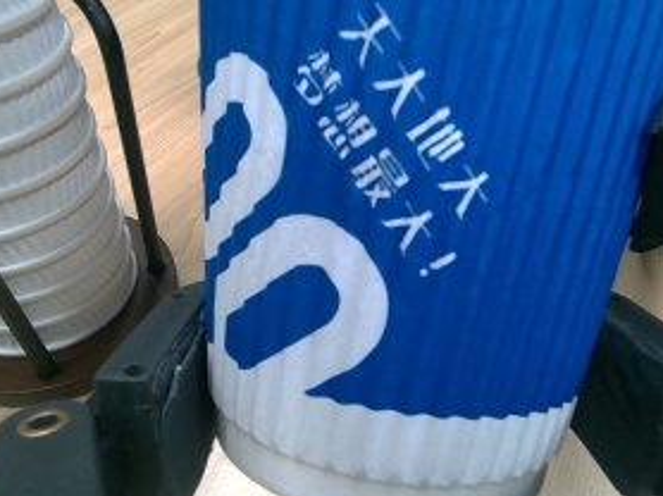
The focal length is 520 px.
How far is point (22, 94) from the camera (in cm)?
14.4
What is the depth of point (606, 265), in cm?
6.3
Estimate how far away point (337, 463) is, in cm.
6.6
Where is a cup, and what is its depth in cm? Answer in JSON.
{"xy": [425, 239], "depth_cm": 5.5}
